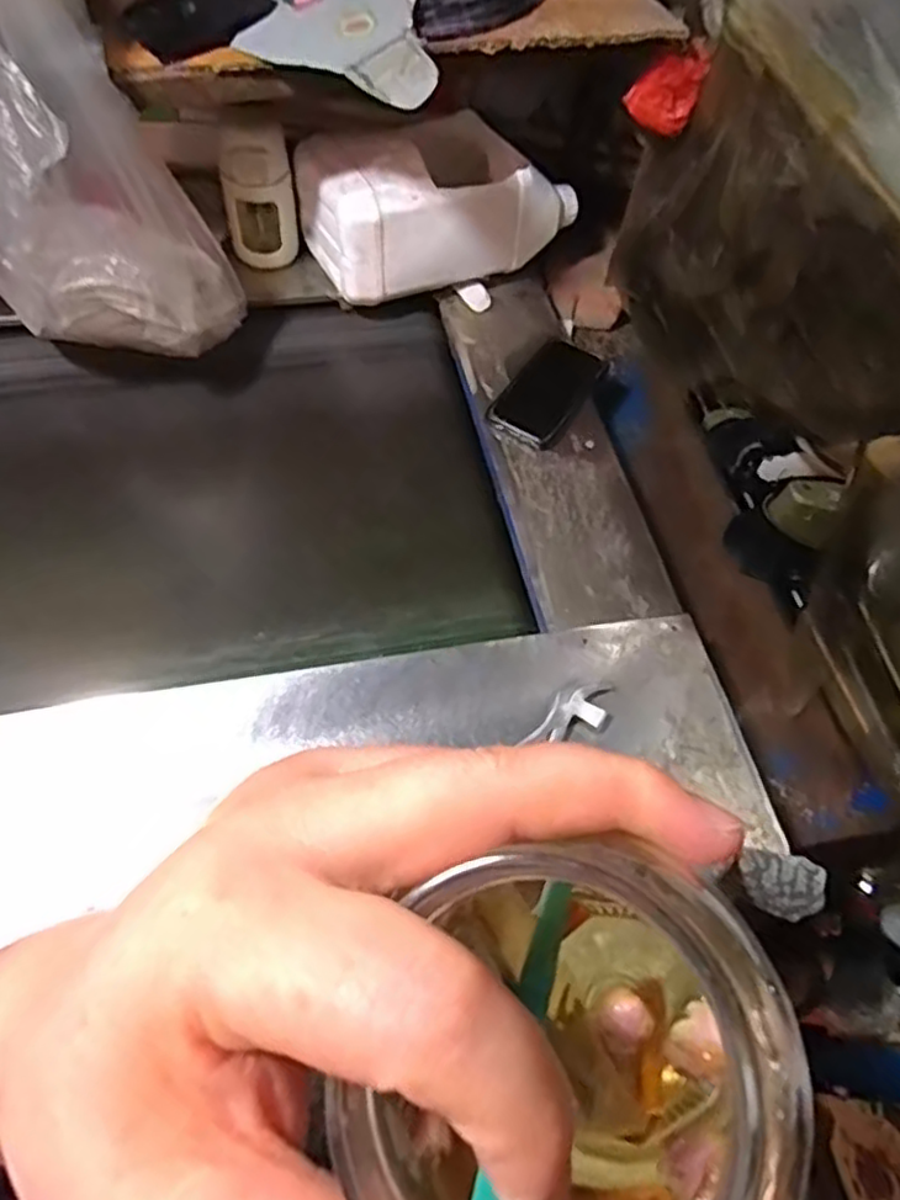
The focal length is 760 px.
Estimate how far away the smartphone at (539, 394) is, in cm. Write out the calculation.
Opposite edges: (577, 346), (514, 437)
True span parallel to the image plane ≈ 11.7 cm
Apparent span = √((577 - 514)² + (437 - 346)²) = 111 px
Distance = focal length × true span / apparent span = 760 × 11.7 / 111 = 80.1 cm
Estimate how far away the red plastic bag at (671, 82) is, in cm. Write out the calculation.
Opposite edges: (704, 41), (637, 125)
True span parallel to the image plane ≈ 10.0 cm
Apparent span = √((704 - 637)² + (125 - 41)²) = 107 px
Distance = focal length × true span / apparent span = 760 × 10.0 / 107 = 71.0 cm
